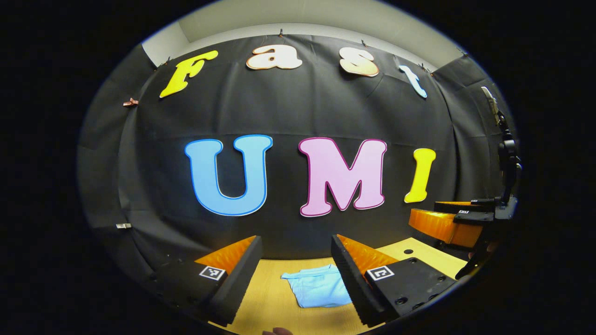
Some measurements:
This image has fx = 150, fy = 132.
The point at [303, 73] is how far from the camera? Reply in plain English.
Looks like 47.4 cm.
The point at [279, 152] is how far from the camera? Reply in plain English.
Looks like 48.6 cm.
The point at [192, 183] is how far from the camera? Reply in plain English.
Looks like 44.9 cm.
The point at [237, 94] is how far from the camera? Reply in plain English.
Looks like 45.4 cm.
The point at [343, 106] is how far from the camera? Reply in plain English.
Looks like 50.4 cm.
The point at [220, 144] is how far from the camera? Reply in plain English.
Looks like 45.6 cm.
